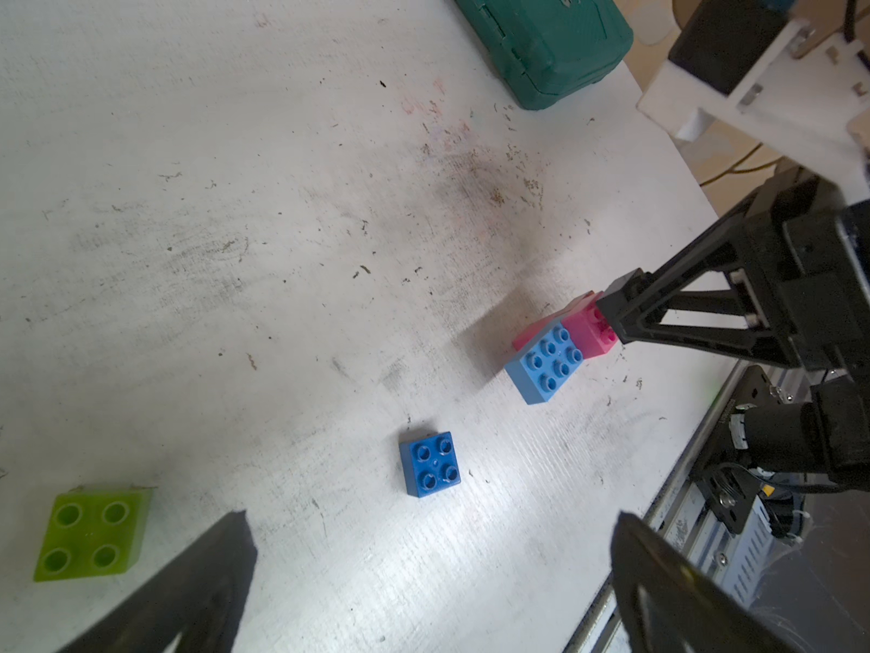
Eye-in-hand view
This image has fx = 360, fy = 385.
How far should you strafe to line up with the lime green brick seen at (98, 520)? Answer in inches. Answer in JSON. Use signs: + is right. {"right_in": -5.8}
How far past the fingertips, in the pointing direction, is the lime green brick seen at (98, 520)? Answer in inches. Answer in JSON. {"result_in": 1.8}
